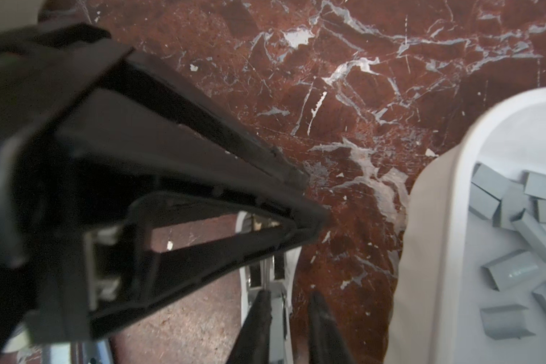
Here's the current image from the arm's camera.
### What forward distance along the gripper's pointing direction separates the fingertips from the staples seen at (534, 240)?
about 4.2 centimetres

### What lateral correction lines the TCP up with the staples seen at (534, 240)?
right: 14.2 centimetres

